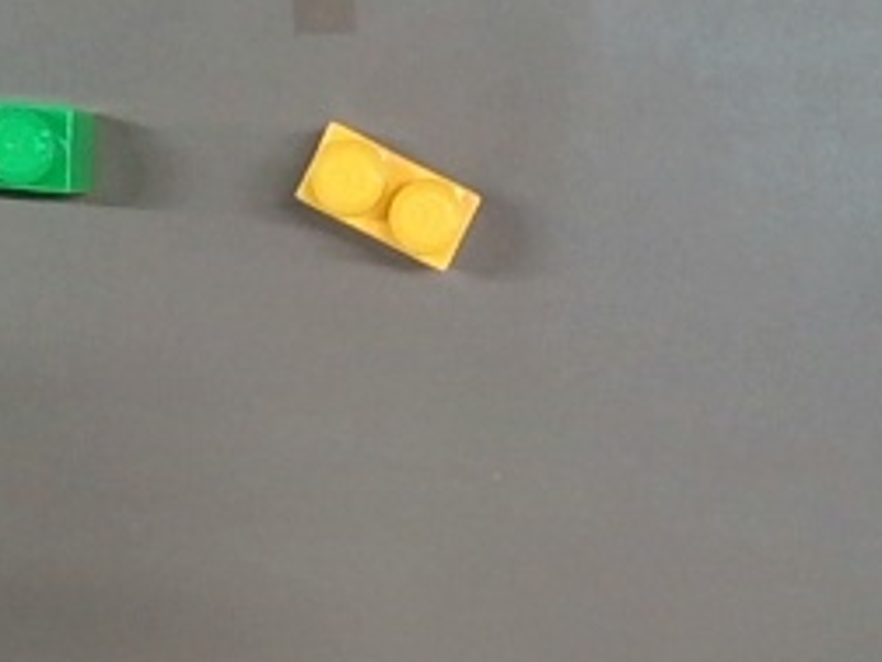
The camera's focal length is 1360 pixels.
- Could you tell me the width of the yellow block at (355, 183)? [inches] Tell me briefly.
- A gripper closing on the yellow block at (355, 183) needs an opening of about 1.3 inches.
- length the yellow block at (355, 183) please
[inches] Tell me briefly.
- The real-world length of the yellow block at (355, 183) comes to approximately 2.4 inches.
